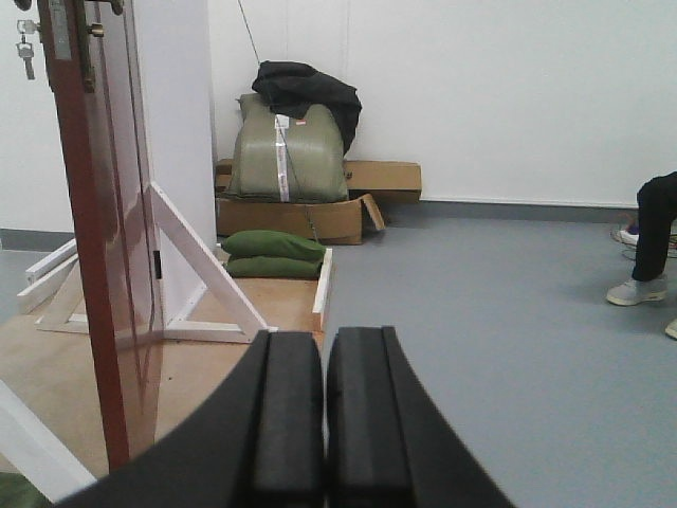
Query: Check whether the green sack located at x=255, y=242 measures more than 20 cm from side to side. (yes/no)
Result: no
